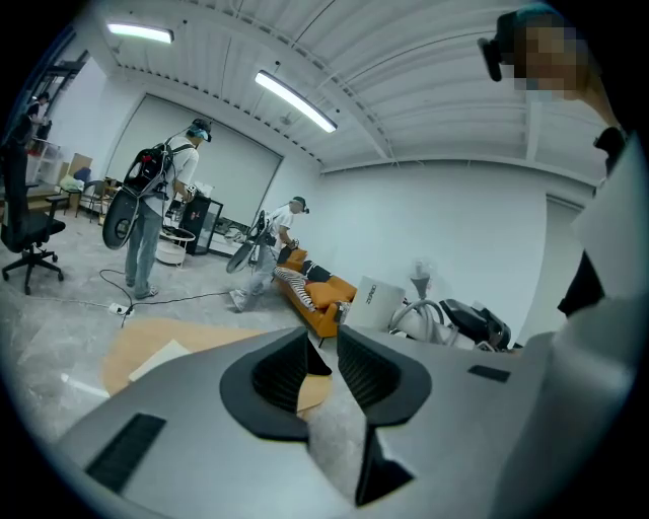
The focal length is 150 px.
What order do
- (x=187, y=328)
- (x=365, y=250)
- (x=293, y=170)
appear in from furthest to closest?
1. (x=293, y=170)
2. (x=365, y=250)
3. (x=187, y=328)

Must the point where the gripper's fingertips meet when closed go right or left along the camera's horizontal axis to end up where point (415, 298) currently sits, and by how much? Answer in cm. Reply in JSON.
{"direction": "right", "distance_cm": 89.1}

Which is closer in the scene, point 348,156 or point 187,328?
point 187,328

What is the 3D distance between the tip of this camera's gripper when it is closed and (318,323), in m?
1.60

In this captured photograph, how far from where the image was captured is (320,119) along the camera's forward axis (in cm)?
153.8

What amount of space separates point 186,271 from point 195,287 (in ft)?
1.38

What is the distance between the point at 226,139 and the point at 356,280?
359.1cm

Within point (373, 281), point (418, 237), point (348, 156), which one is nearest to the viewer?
point (373, 281)

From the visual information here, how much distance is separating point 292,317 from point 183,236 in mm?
2039

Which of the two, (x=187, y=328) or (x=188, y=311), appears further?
(x=188, y=311)

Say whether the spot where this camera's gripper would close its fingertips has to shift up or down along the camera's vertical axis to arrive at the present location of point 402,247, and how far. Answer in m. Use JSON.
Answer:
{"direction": "up", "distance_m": 0.129}

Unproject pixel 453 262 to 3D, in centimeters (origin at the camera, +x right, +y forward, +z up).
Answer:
(141.2, 133.8, -8.9)

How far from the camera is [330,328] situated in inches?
59.95

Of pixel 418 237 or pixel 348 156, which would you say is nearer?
pixel 418 237

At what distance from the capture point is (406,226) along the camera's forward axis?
1.84 m

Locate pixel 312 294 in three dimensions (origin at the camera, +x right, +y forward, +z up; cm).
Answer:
(-10.3, 177.4, -48.3)

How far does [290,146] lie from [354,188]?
173.9cm

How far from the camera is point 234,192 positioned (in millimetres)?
2767

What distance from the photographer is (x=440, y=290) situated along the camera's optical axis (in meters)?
1.36

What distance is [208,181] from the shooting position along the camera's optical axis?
7.915 ft

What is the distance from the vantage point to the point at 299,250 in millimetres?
3182

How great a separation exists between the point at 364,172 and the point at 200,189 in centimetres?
292.5

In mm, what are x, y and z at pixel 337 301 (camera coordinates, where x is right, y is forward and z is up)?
(167, 1584, -511)

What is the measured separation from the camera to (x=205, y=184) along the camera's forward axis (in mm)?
2107

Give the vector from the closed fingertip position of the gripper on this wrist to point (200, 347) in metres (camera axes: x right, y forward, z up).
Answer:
(-0.525, 0.381, -0.347)

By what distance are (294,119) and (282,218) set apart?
197.7 centimetres

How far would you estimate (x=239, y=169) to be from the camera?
2691 millimetres
